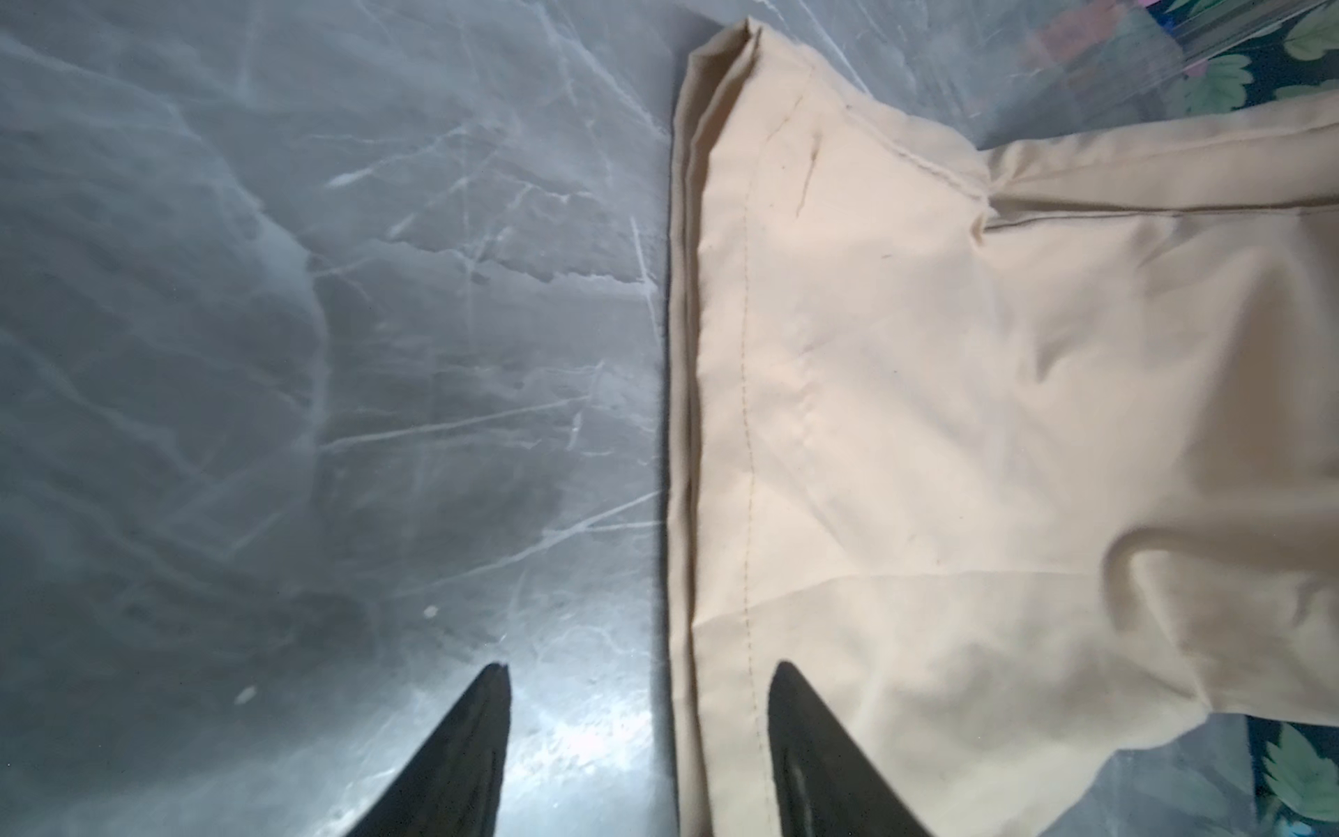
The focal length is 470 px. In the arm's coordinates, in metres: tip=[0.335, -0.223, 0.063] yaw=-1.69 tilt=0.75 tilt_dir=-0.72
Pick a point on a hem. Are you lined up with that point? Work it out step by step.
Hem: pixel (724, 434)
Where the gripper would land if it went straight down: (557, 629)
Error right in the image ≈ 0.052 m
Error up in the image ≈ 0.056 m
Image right, in the arm's axes = (cos(yaw), sin(yaw)) = (cos(-1.69), sin(-1.69)) = (-0.119, -0.993)
Image up, in the arm's axes = (-sin(yaw), cos(yaw)) = (0.993, -0.119)
Move = error right × image right + error up × image up = 0.052 × (-0.119, -0.993) + 0.056 × (0.993, -0.119) = (0.049, -0.058) m
Target = tip + move = (0.335, -0.223) + (0.049, -0.058) = (0.384, -0.281) m
Distance to move = √(0.049² + (-0.058)²) = 0.076 m
Lined up (within 0.02 m)? 0.076 ≥ 0.02, so no
